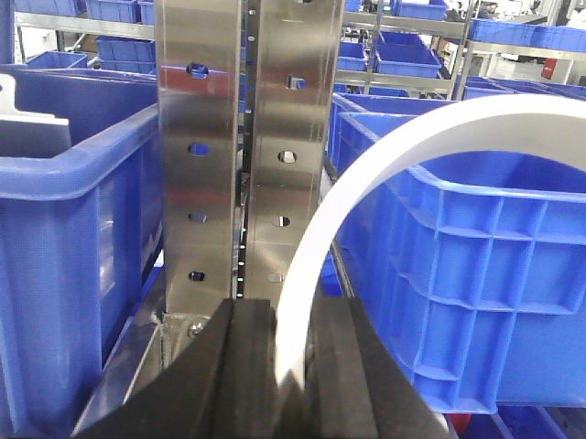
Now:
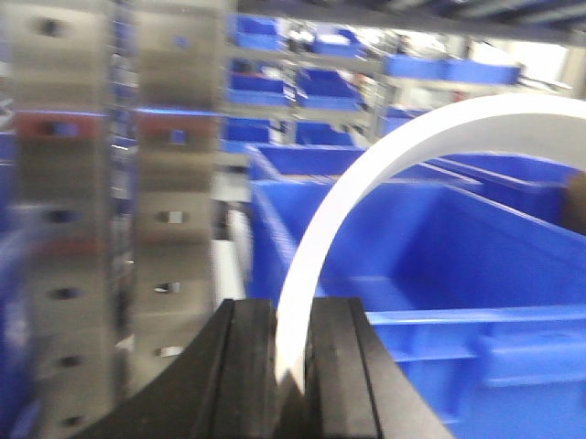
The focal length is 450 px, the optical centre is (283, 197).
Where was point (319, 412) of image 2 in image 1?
on the gripper
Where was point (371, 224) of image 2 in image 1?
[452, 166]
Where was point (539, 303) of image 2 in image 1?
out of view
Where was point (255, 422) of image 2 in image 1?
on the gripper
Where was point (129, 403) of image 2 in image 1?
on the gripper
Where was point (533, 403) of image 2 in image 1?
out of view
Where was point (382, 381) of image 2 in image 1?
on the gripper
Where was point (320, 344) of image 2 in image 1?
on the gripper
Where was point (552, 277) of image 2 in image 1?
out of view
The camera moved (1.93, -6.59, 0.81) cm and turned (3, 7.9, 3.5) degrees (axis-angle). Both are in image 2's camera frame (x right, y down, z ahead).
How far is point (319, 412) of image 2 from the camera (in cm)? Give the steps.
In image 1: it moves with the camera, so can't triangulate
Depth ≈ 7.5 cm
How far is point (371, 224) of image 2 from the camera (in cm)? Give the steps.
In image 1: (452, 166)
Lens distortion: small
Corrected for the turn = (452, 166) rotated by (-3, -7.9, -3.5) degrees = (383, 182)
Disparity in y = 182 − 224 = -42 px
Pixels from centre = 182 − 197 = -15 px
Depth = (focal length × move down − pixels from centre × move ahead) / disparity = (450 × (-6.59) − (-15) × 0.81) / (-42) = (-2965.5 − (-12.15)) / (-42) = -2953.35 / (-42) = 70.3 cm
